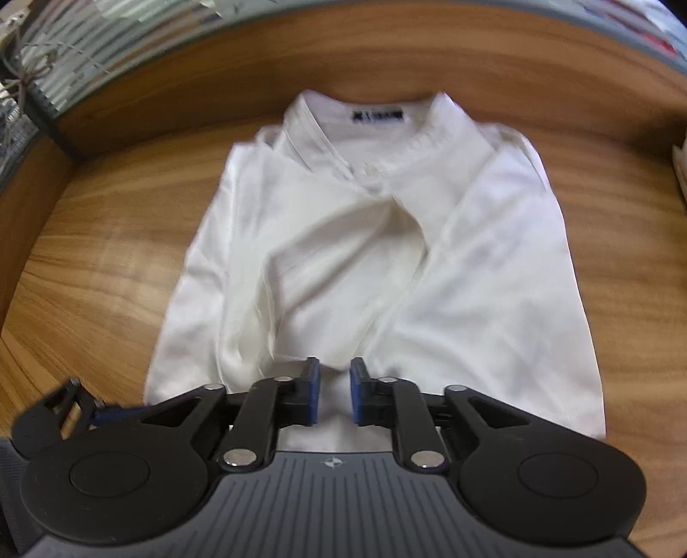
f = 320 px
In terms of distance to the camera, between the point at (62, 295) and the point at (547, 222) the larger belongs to the point at (62, 295).
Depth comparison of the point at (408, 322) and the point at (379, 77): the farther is the point at (379, 77).
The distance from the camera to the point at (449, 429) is 74 millimetres.
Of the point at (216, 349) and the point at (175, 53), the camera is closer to the point at (216, 349).
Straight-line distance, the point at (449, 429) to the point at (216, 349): 172 millimetres.
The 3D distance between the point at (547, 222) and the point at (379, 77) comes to 214 millimetres.
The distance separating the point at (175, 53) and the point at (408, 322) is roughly 385 millimetres.
